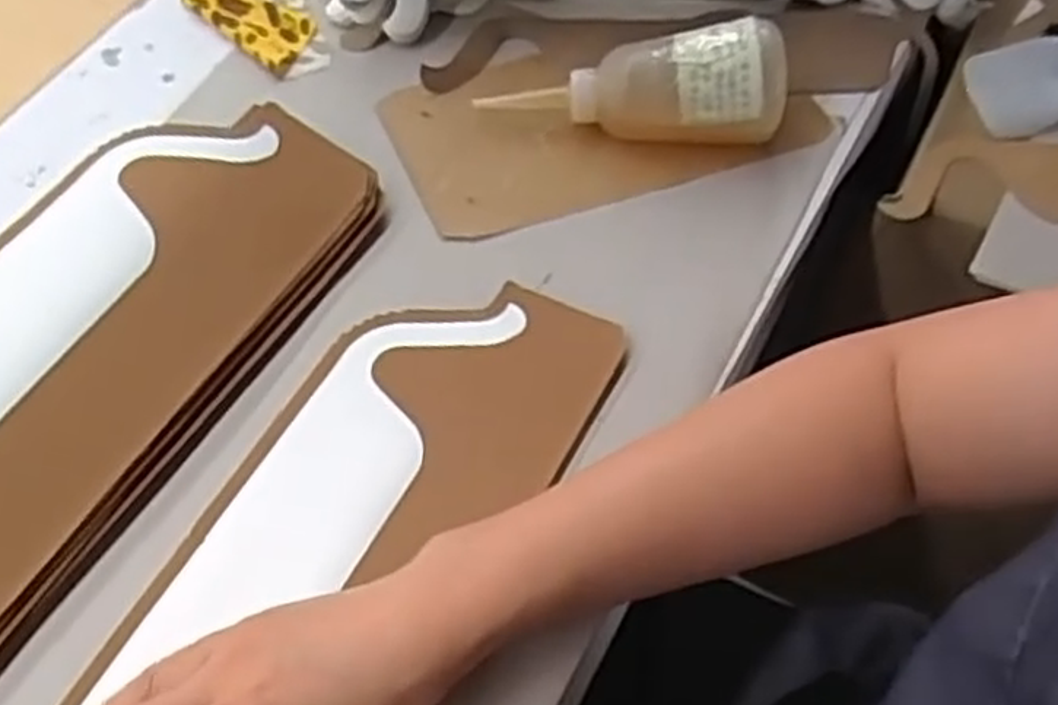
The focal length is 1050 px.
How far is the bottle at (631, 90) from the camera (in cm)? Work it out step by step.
Endpoints: (473, 108), (784, 39)
Physical size ≈ 18.5 cm
Size in the image = √((784 - 473)² + (108 - 39)²) = 319 px
Depth = focal length · physical size / size in the image = 1050 · 18.5 / 319 = 60.9 cm
